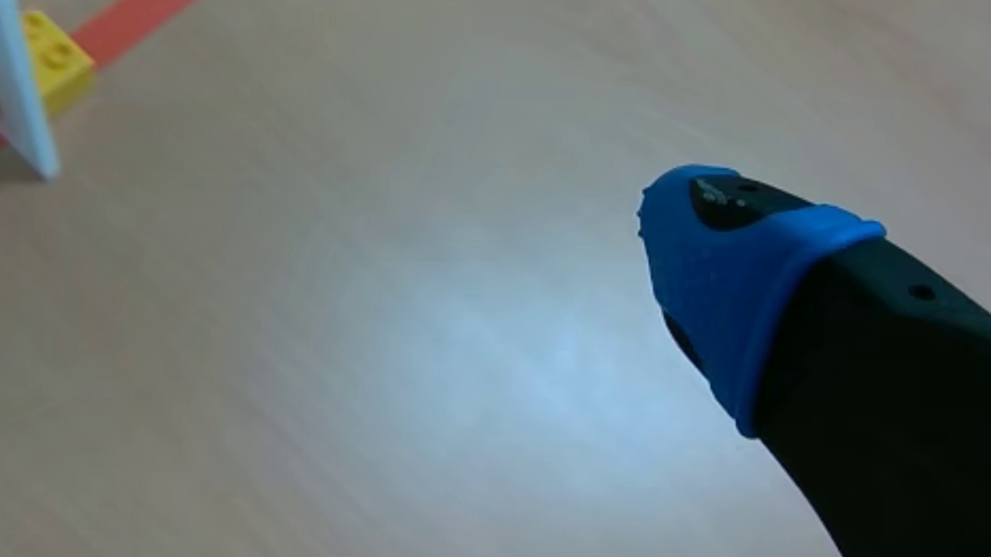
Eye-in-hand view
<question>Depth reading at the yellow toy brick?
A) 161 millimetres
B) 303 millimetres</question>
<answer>B)</answer>
